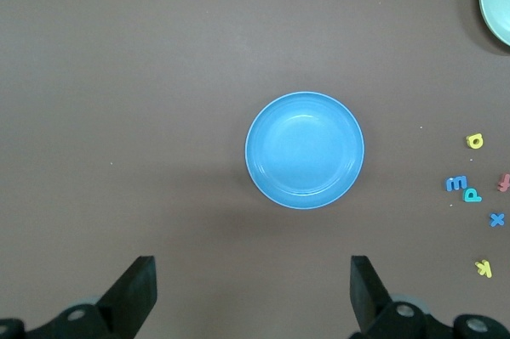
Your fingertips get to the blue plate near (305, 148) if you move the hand 2 inches to the right, 0 inches up and 16 inches forward.
